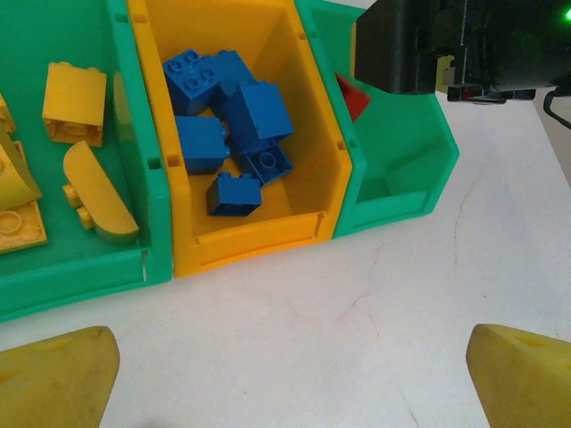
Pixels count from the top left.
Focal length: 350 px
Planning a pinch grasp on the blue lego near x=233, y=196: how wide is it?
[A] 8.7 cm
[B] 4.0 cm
B
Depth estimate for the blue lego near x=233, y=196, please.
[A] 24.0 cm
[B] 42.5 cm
A
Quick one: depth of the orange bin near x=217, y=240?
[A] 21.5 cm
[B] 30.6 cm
A
